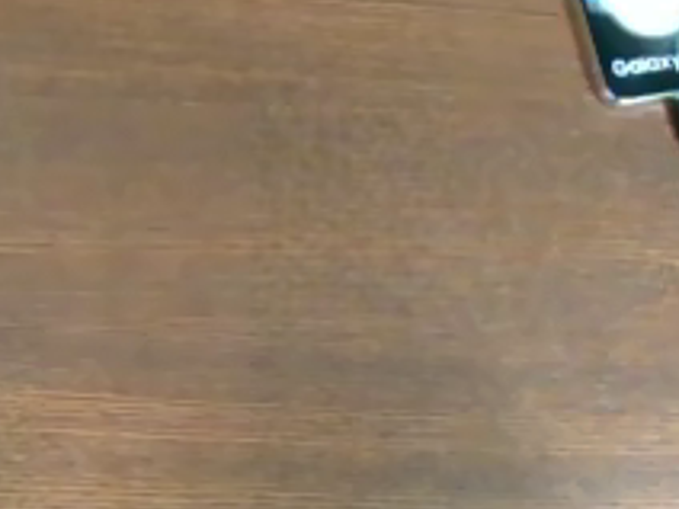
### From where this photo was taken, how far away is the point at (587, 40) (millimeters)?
442 millimeters.

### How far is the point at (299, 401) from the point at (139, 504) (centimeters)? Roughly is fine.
7 centimeters.

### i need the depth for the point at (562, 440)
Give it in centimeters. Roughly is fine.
40 centimeters.

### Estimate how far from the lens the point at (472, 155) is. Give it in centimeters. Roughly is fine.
42 centimeters.

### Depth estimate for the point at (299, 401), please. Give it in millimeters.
384 millimeters.

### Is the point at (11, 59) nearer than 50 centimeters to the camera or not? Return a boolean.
True

